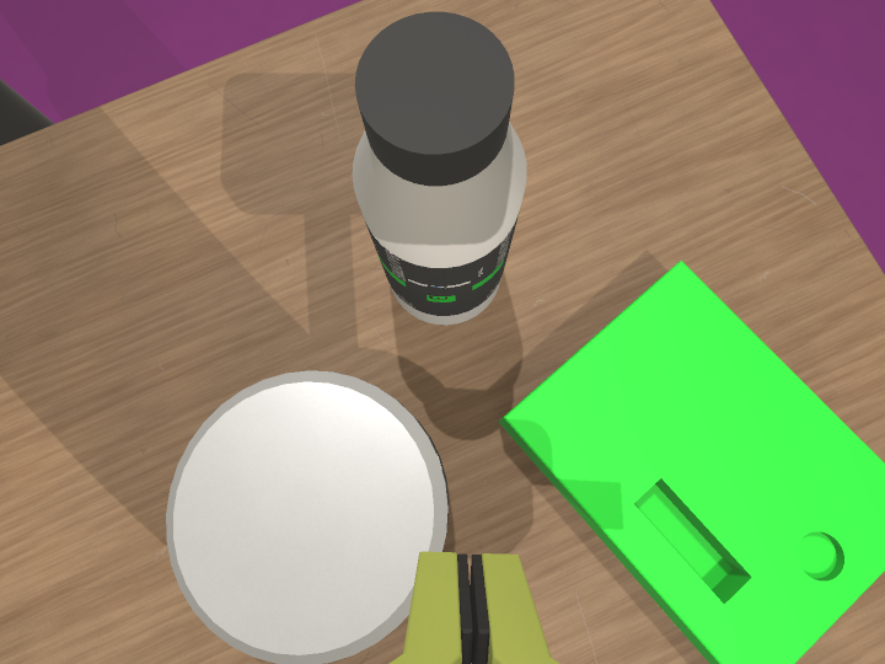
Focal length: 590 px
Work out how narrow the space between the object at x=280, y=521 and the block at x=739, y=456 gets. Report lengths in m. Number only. 0.024
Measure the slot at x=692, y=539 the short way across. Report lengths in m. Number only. 0.012
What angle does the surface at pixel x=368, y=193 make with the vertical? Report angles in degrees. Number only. 20
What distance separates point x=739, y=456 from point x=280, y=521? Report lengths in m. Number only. 0.141
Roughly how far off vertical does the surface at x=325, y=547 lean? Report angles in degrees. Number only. 90
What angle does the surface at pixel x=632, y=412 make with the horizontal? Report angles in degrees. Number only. 0
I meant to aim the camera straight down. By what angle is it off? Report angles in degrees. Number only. 12
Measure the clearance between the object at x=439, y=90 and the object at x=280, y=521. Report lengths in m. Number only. 0.031
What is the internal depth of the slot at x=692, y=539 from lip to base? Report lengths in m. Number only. 0.012
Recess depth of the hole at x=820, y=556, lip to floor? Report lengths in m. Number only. 0.004
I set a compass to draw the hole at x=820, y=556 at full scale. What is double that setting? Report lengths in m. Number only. 0.014
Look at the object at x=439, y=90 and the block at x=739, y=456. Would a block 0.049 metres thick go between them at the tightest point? no
